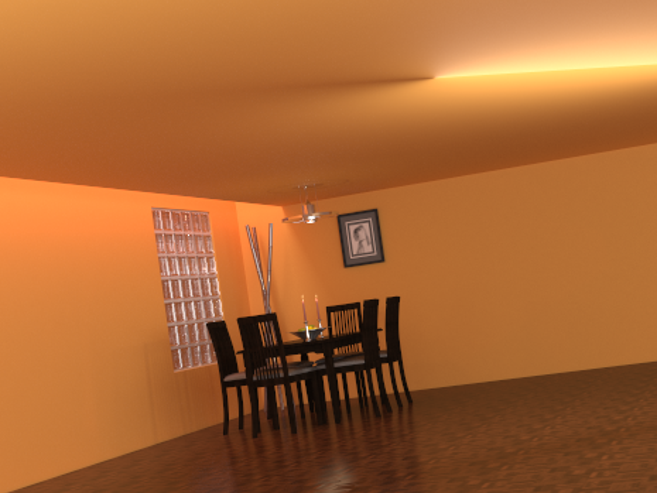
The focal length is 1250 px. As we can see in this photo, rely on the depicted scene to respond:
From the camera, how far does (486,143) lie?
8.30 m

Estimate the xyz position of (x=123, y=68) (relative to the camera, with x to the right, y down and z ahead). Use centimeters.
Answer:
(-73, -63, 451)

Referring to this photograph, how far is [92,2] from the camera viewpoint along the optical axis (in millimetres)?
3589

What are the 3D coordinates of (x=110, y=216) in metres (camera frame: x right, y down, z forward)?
(-1.51, -0.20, 8.77)

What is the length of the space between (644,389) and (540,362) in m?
2.44

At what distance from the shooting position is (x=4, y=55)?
161 inches

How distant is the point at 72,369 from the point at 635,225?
4.61 meters

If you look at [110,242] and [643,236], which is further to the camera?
[643,236]

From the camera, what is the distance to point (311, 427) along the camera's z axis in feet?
27.7

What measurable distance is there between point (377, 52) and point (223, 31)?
873 mm

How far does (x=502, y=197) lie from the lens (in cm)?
1026

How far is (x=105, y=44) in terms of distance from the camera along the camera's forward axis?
4.11m

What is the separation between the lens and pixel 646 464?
4.77m

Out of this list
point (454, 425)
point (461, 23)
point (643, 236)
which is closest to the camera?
point (461, 23)

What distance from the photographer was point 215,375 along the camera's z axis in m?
10.0

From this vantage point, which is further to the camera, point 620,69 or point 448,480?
point 620,69

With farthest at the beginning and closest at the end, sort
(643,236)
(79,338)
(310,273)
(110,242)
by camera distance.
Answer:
1. (310,273)
2. (643,236)
3. (110,242)
4. (79,338)

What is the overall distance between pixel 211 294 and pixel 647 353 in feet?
11.6

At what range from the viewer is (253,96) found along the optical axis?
5418mm

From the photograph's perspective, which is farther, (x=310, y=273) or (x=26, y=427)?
(x=310, y=273)

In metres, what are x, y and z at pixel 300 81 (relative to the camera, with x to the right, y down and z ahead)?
(-0.12, -0.68, 5.21)

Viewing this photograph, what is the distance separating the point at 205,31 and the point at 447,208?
6448 millimetres

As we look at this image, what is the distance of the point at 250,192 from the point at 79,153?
3.11 metres
